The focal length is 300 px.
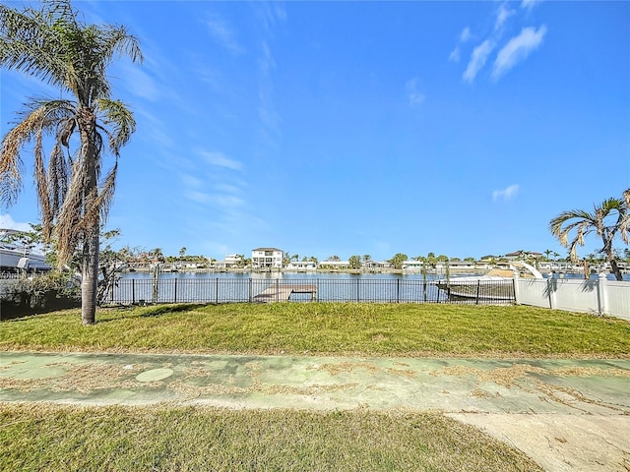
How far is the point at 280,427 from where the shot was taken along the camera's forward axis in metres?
2.85

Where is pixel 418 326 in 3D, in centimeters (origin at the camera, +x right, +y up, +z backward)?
(265, -232, -760)

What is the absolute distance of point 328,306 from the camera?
10531 mm

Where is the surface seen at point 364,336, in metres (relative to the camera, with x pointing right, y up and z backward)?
(1.09, -2.22, -6.56)

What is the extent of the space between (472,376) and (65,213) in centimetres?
878

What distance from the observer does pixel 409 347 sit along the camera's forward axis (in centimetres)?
577

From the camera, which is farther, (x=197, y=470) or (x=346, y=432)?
(x=346, y=432)

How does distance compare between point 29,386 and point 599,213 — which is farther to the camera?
point 599,213

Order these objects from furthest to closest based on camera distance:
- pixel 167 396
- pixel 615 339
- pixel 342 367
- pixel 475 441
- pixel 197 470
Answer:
pixel 615 339
pixel 342 367
pixel 167 396
pixel 475 441
pixel 197 470

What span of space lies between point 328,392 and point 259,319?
4837 mm

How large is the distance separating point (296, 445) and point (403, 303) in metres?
10.8

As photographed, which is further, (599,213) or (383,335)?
(599,213)

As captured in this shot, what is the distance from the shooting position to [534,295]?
12562 mm

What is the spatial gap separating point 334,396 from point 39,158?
8.02 metres

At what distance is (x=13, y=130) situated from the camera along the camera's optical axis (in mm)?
6336

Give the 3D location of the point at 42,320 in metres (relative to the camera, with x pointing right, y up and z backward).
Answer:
(-7.33, -2.27, -8.02)

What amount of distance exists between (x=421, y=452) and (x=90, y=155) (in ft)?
29.7

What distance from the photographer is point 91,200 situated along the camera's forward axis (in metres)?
7.21

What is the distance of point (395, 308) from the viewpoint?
10766 millimetres

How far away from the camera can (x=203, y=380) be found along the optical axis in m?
4.12

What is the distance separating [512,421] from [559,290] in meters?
11.1

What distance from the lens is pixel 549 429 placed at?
9.36ft

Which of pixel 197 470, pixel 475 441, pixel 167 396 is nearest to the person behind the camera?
pixel 197 470
